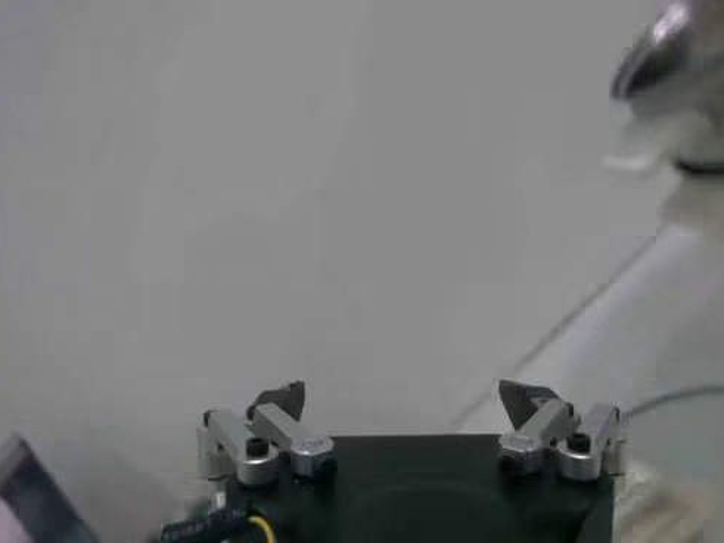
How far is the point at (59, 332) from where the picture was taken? 69.6 centimetres
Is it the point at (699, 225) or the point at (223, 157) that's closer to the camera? The point at (699, 225)
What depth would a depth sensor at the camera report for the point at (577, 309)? 62.7 centimetres
